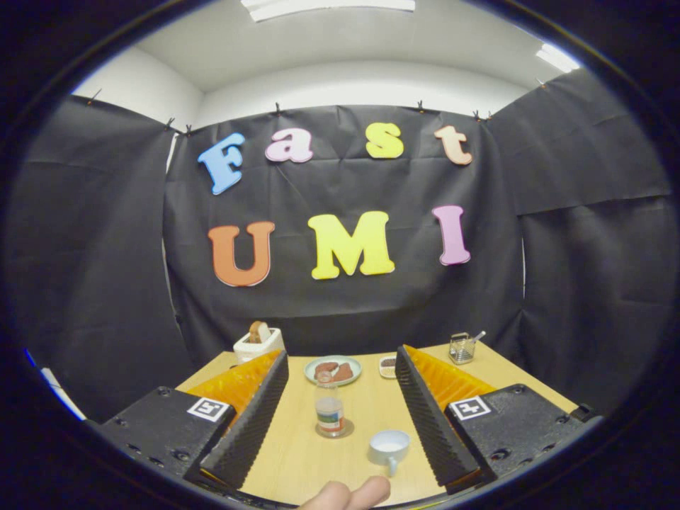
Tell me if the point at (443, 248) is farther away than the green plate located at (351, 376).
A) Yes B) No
A) Yes

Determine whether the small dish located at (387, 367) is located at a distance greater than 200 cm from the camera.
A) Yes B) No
B) No

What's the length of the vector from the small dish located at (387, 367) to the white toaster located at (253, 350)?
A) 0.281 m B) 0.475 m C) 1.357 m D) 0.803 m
B) 0.475 m

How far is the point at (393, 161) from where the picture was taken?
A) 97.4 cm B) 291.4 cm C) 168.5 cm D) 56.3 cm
A) 97.4 cm

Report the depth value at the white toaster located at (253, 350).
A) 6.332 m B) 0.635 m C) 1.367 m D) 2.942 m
B) 0.635 m

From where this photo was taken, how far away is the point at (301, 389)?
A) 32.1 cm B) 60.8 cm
B) 60.8 cm

